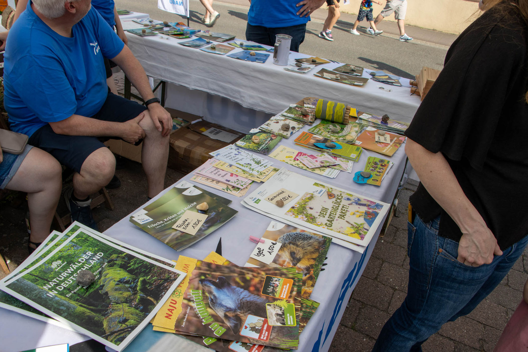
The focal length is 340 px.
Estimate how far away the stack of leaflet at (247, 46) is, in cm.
293.4
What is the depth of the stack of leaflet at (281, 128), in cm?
177.4
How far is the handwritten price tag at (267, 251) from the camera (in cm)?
100.7
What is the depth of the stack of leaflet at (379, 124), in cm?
194.1
